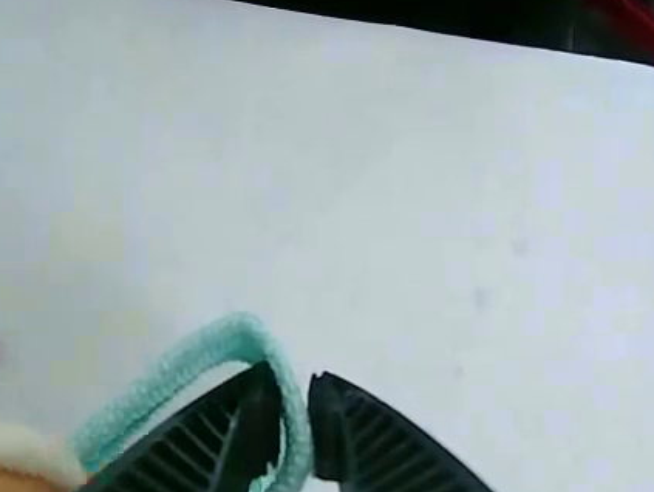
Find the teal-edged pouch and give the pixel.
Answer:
(175, 376)

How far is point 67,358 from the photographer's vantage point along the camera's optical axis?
313 mm

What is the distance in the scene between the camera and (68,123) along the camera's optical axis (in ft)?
1.142

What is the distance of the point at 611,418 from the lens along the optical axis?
304mm

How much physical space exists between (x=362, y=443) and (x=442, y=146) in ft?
0.809

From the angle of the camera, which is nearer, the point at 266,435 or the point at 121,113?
the point at 266,435

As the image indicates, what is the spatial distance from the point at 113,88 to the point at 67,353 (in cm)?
13.3

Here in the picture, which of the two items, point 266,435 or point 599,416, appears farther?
point 599,416

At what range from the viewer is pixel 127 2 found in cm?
36.3

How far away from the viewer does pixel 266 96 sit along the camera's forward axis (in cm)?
34.9

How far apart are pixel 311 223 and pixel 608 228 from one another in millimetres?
136

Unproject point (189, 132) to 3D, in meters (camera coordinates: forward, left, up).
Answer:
(0.346, 0.068, 0.056)

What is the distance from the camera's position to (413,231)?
1.074ft

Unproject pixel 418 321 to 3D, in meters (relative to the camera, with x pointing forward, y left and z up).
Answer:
(0.316, -0.041, -0.034)

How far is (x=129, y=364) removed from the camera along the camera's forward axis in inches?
12.28

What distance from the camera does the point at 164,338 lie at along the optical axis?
0.316 meters
